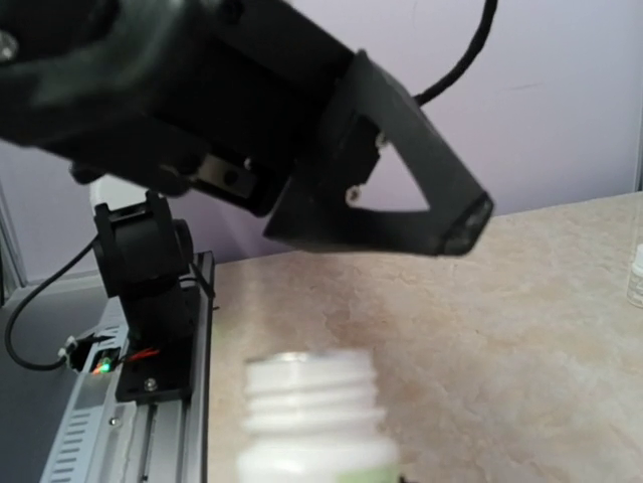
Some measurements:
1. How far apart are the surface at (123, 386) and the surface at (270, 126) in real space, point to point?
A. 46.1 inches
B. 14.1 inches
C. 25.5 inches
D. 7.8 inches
B. 14.1 inches
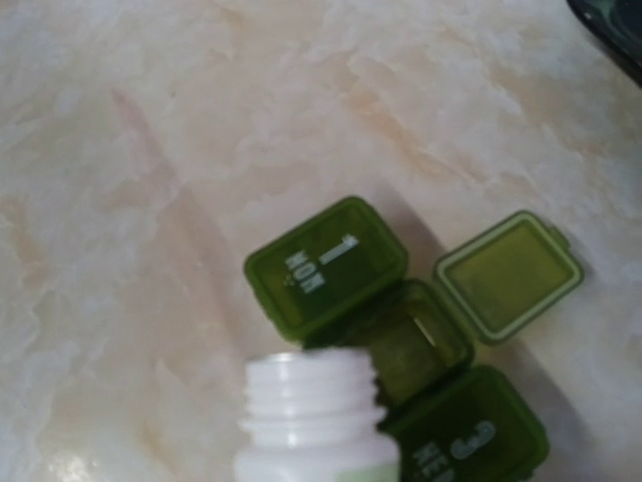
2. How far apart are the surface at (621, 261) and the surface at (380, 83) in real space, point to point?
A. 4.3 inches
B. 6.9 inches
A. 4.3 inches
